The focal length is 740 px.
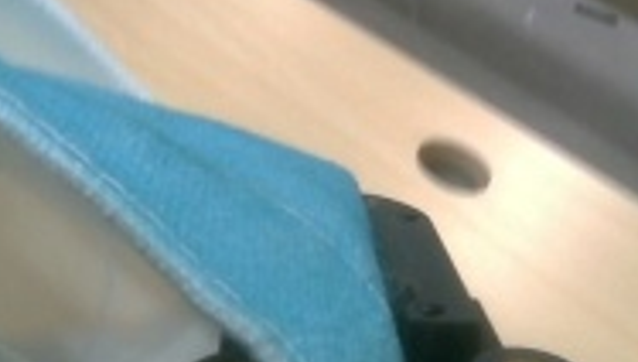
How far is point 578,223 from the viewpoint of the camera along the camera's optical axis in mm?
478

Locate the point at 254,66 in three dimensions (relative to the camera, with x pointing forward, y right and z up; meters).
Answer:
(0.505, -0.045, 0.077)

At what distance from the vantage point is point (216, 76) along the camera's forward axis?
48.5cm

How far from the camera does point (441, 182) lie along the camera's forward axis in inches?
18.59

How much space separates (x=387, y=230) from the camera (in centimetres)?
9.8

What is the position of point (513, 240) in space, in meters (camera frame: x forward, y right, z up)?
(0.448, 0.114, -0.036)

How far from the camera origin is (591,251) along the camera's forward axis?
460 mm

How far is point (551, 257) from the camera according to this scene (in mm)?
446

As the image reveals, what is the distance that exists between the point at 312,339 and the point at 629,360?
0.375 m

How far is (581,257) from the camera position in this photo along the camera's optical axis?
1.490 feet

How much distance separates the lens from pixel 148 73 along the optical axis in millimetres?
469

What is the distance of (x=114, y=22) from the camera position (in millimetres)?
500

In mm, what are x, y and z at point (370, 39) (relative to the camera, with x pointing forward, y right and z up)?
(574, 38, 108)
